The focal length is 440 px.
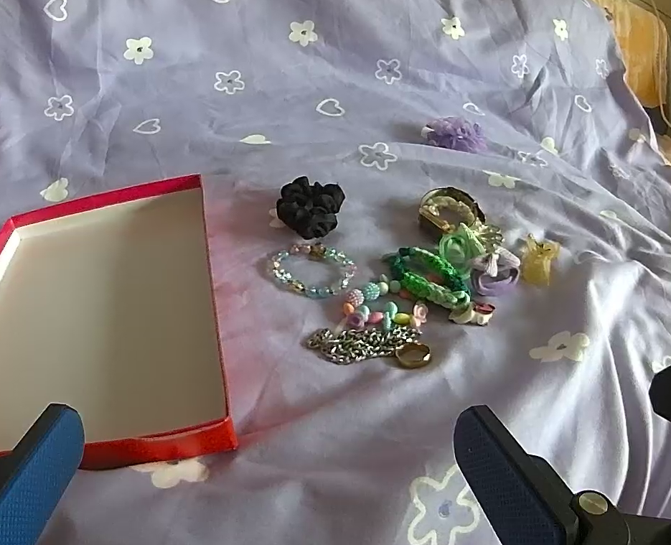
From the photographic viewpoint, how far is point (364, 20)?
0.596 meters

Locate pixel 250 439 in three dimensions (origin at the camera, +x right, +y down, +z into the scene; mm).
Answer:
(-42, 85, 212)

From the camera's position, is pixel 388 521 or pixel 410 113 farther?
pixel 410 113

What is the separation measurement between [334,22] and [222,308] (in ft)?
1.658

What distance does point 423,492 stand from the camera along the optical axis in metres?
0.173

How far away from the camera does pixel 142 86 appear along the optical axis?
53.6cm

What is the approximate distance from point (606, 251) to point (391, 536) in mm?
363

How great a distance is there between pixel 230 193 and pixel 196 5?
1.145 ft

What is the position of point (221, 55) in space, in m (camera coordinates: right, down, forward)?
(-0.156, -0.317, 0.574)

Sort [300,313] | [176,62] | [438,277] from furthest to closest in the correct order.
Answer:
[176,62] > [438,277] > [300,313]

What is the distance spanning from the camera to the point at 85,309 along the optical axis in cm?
29.6

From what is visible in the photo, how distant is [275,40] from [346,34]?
0.109 meters

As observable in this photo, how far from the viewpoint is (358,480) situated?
186 millimetres

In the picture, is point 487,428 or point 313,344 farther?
point 313,344

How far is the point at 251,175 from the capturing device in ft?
1.453

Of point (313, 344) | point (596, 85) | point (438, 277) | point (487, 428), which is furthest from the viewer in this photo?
point (596, 85)

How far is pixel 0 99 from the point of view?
44.6cm

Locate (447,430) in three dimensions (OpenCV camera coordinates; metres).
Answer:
(0.060, 0.080, 0.214)

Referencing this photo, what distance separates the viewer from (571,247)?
15.46 inches

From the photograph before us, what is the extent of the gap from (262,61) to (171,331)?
46.8 centimetres

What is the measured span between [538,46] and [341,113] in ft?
1.359

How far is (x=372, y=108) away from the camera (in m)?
0.594

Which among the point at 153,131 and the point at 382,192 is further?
the point at 153,131
